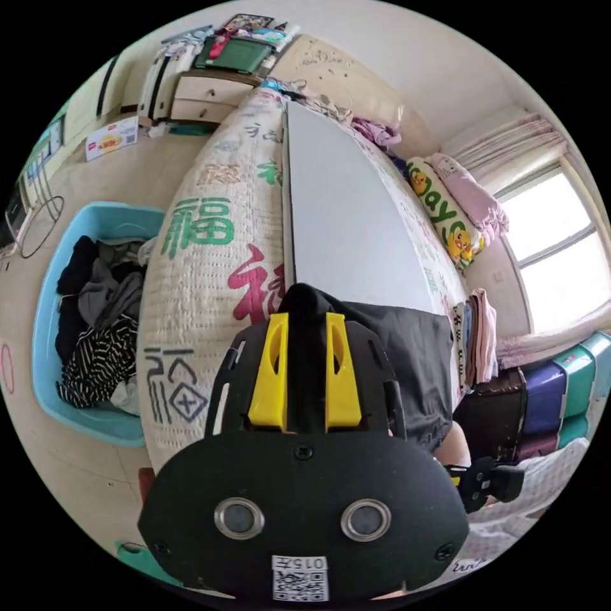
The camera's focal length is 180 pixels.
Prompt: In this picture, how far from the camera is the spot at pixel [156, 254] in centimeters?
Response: 17.0 centimetres

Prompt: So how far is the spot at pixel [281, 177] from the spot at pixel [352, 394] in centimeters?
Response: 37.9 centimetres

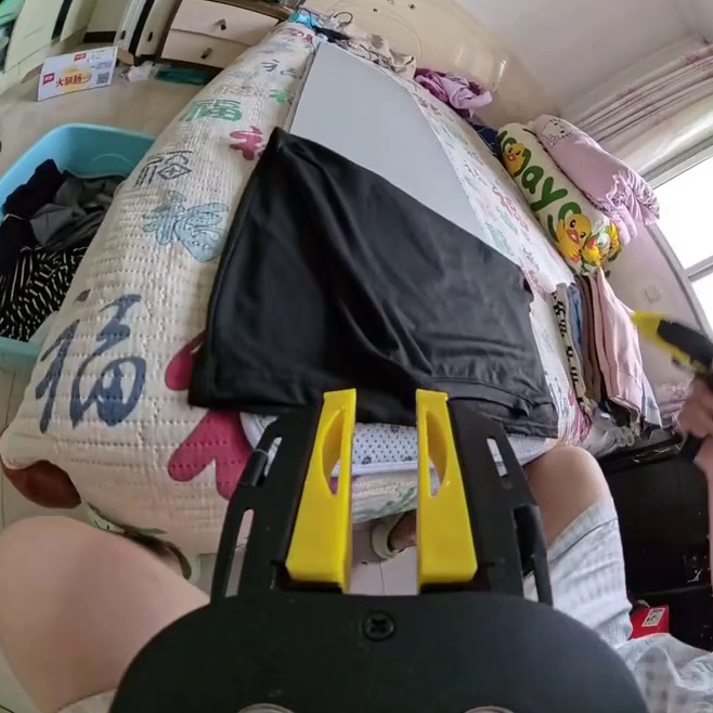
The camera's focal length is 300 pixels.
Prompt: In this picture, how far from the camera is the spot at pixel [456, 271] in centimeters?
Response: 43.0 centimetres

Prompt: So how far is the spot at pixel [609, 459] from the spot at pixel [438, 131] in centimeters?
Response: 147.9 centimetres

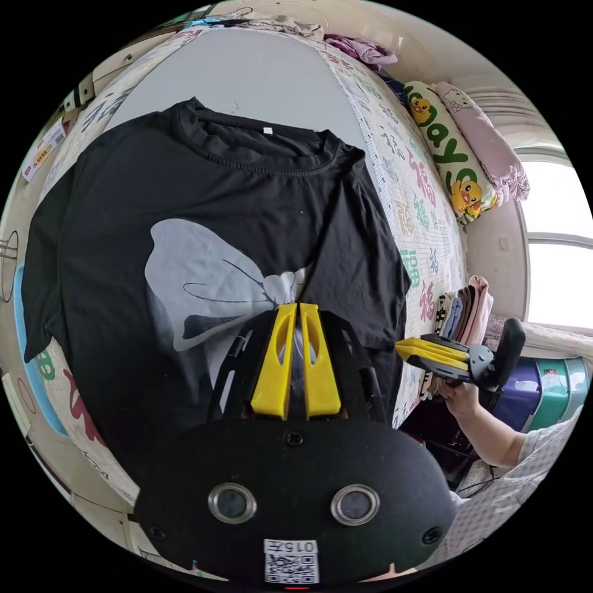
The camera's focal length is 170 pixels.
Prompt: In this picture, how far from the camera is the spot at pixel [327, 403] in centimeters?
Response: 6.1 centimetres

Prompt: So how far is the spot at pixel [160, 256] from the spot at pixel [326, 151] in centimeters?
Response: 25.9 centimetres

